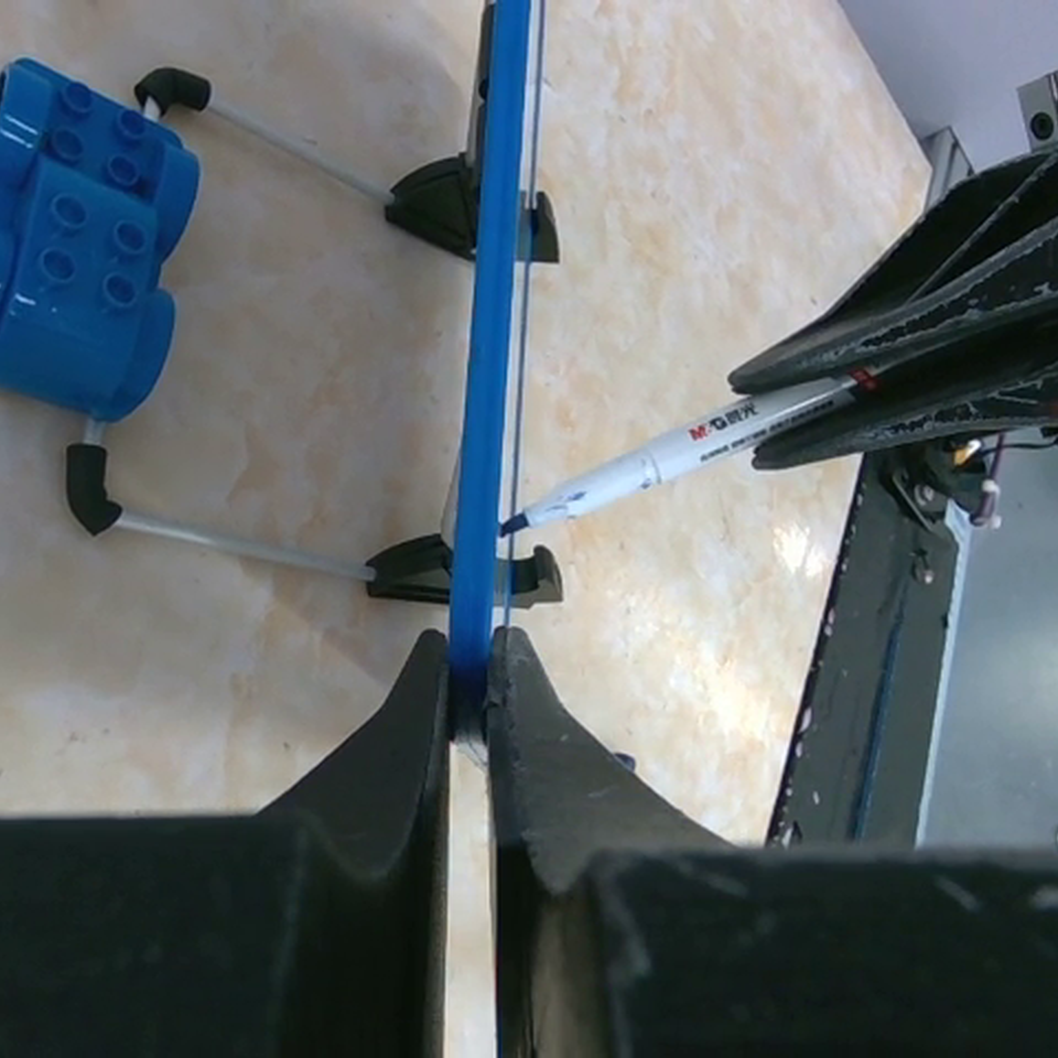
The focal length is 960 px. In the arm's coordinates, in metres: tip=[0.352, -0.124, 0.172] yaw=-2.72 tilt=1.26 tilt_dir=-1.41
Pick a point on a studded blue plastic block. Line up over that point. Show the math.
Studded blue plastic block: pixel (51, 307)
Where the gripper would land: (132, 728)
Gap right in the picture ≈ -0.047 m
Gap up in the picture ≈ 0.097 m
Picture right, in the arm's axes = (cos(yaw), sin(yaw)) = (cos(-2.72), sin(-2.72)) = (-0.912, -0.409)
Picture up, in the arm's axes = (-sin(yaw), cos(yaw)) = (0.409, -0.912)
Move = gap right × picture right + gap up × picture up = -0.047 × (-0.912, -0.409) + 0.097 × (0.409, -0.912) = (0.083, -0.069) m
New position = tip + move = (0.352, -0.124) + (0.083, -0.069) = (0.435, -0.193) m
Length of the move = √(0.083² + (-0.069)²) = 0.108 m
Already lined up (within 0.02 m)? 0.108 ≥ 0.02, so no
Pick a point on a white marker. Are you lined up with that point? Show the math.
White marker: pixel (728, 430)
Where the gripper would land: (132, 728)
Gap right in the picture ≈ 0.064 m
Gap up in the picture ≈ 0.053 m
Picture right, in the arm's axes = (cos(yaw), sin(yaw)) = (cos(-2.72), sin(-2.72)) = (-0.912, -0.409)
Picture up, in the arm's axes = (-sin(yaw), cos(yaw)) = (0.409, -0.912)
Move = gap right × picture right + gap up × picture up = 0.064 × (-0.912, -0.409) + 0.053 × (0.409, -0.912) = (-0.037, -0.075) m
New position = tip + move = (0.352, -0.124) + (-0.037, -0.075) = (0.315, -0.199) m
Length of the move = √((-0.037)² + (-0.075)²) = 0.084 m
Lined up (within 0.02 m)? 0.084 ≥ 0.02, so no
